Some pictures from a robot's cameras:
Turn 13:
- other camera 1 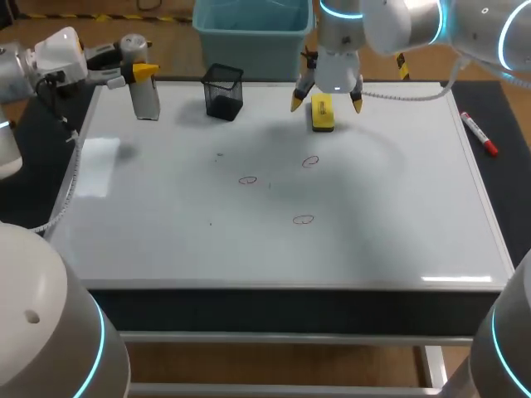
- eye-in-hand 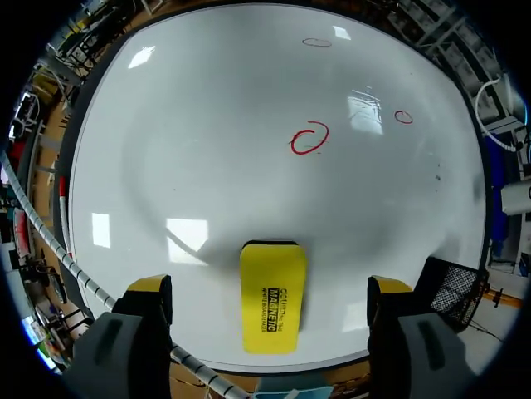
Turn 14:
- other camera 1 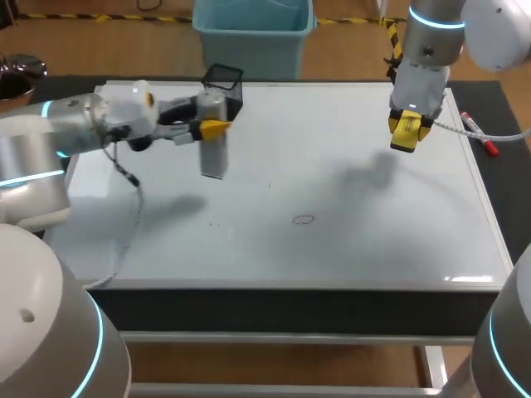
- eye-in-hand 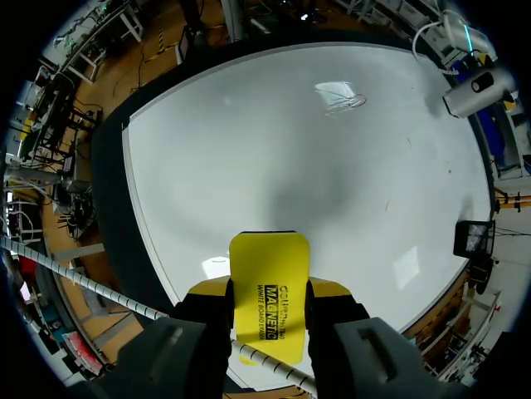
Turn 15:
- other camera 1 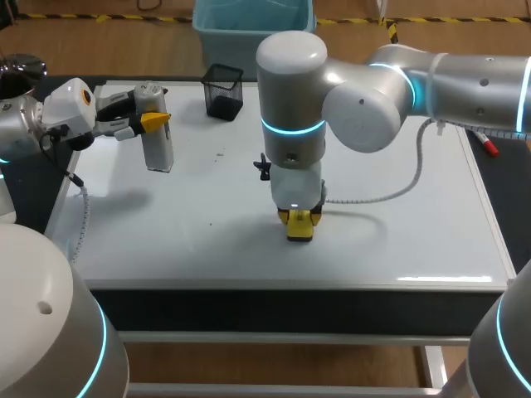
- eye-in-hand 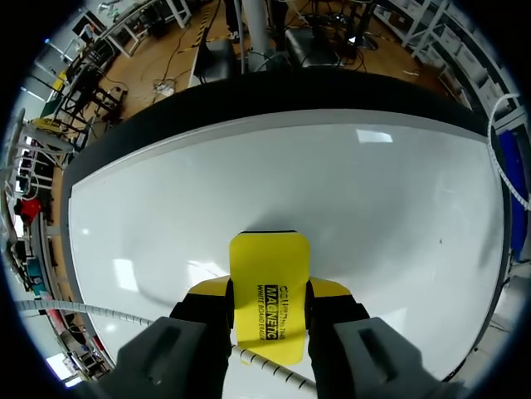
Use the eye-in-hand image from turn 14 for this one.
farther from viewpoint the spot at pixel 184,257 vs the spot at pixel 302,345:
the spot at pixel 184,257
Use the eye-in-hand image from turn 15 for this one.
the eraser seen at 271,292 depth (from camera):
0.092m
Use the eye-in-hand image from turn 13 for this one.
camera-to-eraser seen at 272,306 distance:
0.120m
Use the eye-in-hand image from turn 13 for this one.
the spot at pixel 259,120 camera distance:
0.151m
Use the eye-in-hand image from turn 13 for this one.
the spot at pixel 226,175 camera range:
0.148m
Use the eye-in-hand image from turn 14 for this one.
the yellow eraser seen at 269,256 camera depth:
0.094m
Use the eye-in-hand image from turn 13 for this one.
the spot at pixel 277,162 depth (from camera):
0.150m
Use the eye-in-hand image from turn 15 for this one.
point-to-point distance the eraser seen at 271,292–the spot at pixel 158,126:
0.196m
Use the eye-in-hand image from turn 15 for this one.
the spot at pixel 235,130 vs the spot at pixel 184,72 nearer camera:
the spot at pixel 235,130
